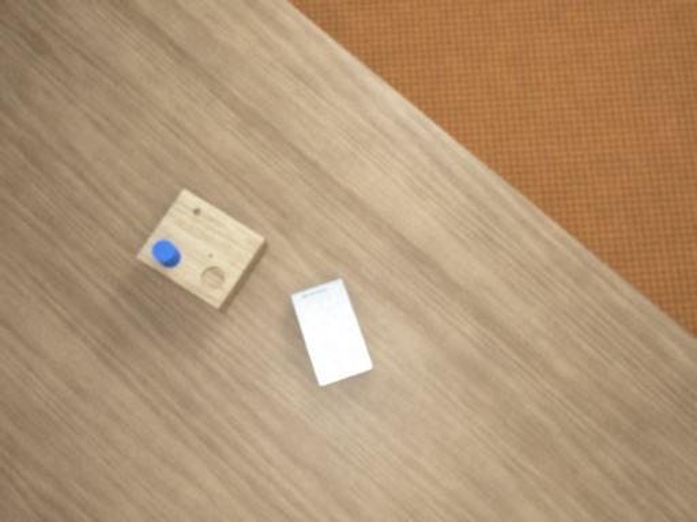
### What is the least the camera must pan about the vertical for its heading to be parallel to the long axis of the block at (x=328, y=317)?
17°.

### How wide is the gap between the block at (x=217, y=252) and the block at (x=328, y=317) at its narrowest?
53 mm.

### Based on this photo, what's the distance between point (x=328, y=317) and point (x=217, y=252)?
138 mm.

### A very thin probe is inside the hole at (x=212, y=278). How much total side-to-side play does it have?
26 mm.

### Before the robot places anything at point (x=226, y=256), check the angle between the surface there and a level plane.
0°.

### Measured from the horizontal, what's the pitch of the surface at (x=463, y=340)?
0°.

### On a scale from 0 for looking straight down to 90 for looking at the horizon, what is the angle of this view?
12°.

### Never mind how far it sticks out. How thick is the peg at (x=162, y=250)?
23 mm.

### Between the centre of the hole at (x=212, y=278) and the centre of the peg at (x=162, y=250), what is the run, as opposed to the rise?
51 mm.

